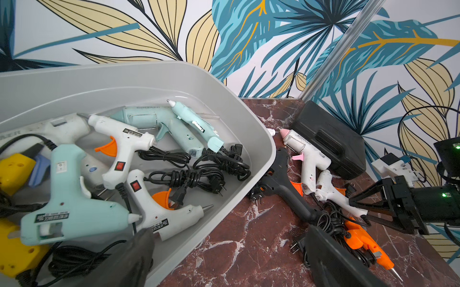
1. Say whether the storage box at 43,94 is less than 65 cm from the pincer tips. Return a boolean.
True
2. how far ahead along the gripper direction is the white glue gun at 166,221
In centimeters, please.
10.2 cm.
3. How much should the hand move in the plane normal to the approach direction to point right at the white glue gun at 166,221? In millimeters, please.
Left 94 mm, down 119 mm.
